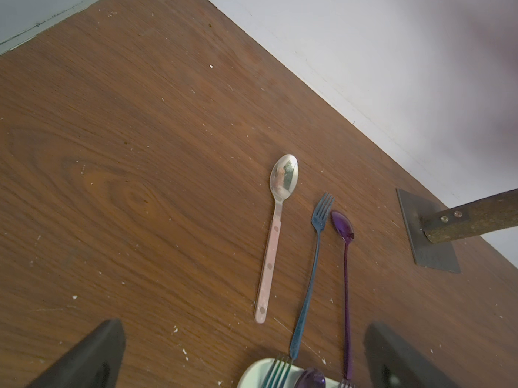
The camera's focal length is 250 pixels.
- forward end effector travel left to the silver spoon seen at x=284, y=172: 27.3 centimetres.
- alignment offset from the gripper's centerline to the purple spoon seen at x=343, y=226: Right by 16.1 centimetres, down by 14.4 centimetres.
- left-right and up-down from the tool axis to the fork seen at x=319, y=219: Right by 12.1 centimetres, down by 13.2 centimetres.
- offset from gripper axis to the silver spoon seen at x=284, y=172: Right by 6.3 centimetres, down by 6.3 centimetres.
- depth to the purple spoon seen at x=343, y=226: 39.3 centimetres.
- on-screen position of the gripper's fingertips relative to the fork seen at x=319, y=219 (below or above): Below.
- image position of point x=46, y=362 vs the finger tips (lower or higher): Lower.
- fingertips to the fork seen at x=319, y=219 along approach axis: 26.2 centimetres.
